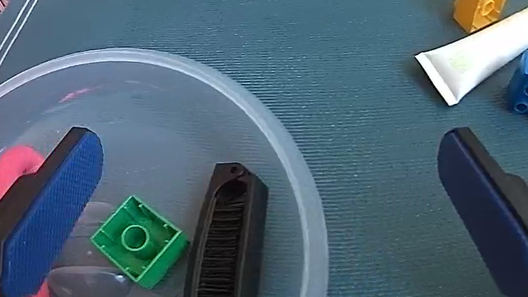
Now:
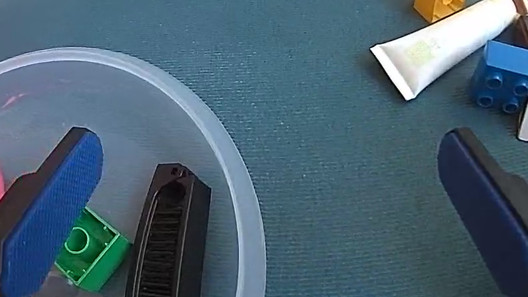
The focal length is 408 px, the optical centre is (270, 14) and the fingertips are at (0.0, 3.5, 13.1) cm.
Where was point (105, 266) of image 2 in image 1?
[164, 262]
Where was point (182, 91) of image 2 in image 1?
[239, 91]
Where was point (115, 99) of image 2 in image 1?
[169, 99]
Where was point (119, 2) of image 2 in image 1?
[164, 4]
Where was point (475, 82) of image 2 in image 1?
[512, 90]
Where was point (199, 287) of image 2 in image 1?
[257, 283]
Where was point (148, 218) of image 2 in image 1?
[207, 215]
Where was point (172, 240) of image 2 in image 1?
[233, 237]
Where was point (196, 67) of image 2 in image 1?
[247, 69]
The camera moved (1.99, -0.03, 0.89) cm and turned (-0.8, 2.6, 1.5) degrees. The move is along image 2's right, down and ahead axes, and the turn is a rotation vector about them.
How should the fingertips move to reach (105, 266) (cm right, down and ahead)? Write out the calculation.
Same point in image 1: (164, 262)
Lens distortion: too large to triangulate
Depth by eye ≈ 13.7 cm
Right of the camera ≈ -6.9 cm
Down from the camera ≈ 10.6 cm
Offset = (right, down, depth) − fingertips = (-6.9, 10.6, 13.7) − (0.0, 3.5, 13.1) = (-6.9, 7.1, 0.6) cm
Would the fingertips close on that exact spot? no
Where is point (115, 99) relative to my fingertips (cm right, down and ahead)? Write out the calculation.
Same point in image 1: (169, 99)
Lens distortion: too large to triangulate
Depth by eye ≈ 20.4 cm
Right of the camera ≈ -8.3 cm
Down from the camera ≈ 4.6 cm
Offset = (right, down, depth) − fingertips = (-8.3, 4.6, 20.4) − (0.0, 3.5, 13.1) = (-8.3, 1.1, 7.3) cm
Would the fingertips close on that exact spot? no
